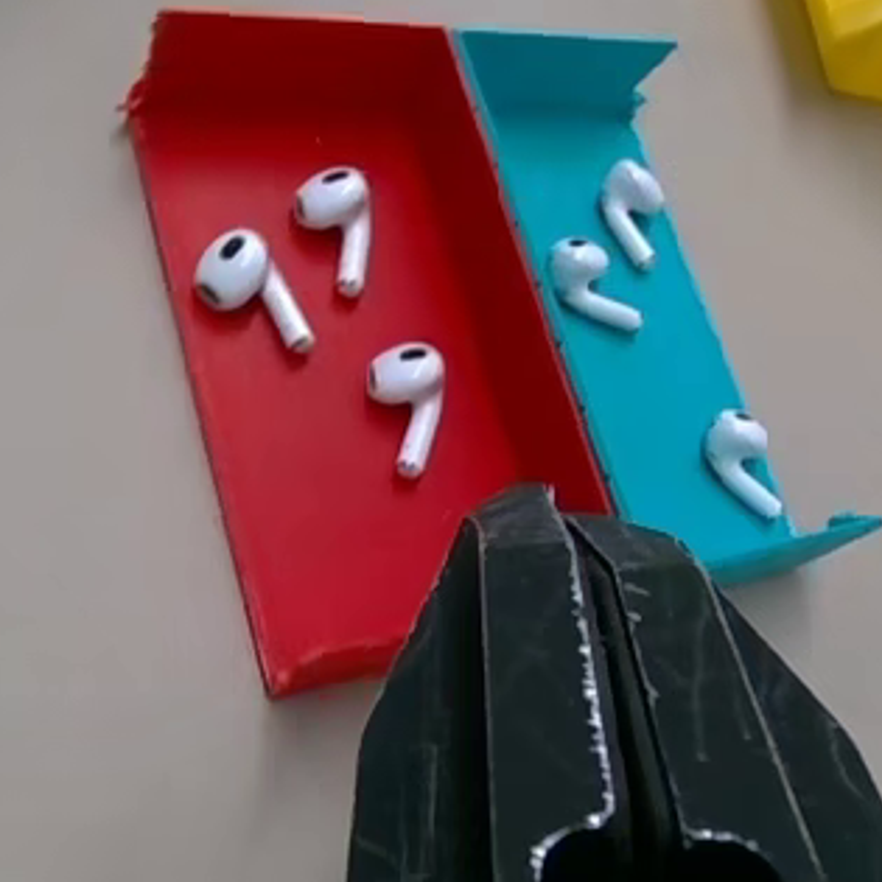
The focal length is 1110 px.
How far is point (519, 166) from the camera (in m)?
0.30
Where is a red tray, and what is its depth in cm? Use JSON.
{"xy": [247, 105], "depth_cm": 26.6}
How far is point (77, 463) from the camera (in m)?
0.22
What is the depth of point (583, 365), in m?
0.28
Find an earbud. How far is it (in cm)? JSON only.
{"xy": [233, 273], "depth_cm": 24.0}
